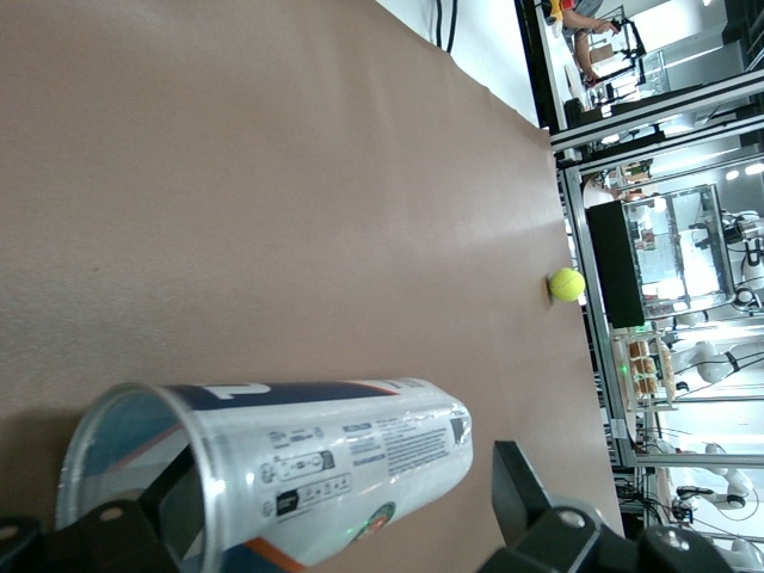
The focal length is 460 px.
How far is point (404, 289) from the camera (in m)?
0.395
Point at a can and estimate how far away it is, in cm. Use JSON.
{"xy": [308, 466], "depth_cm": 15.9}
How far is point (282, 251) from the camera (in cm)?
27.1
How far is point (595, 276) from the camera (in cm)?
178.3
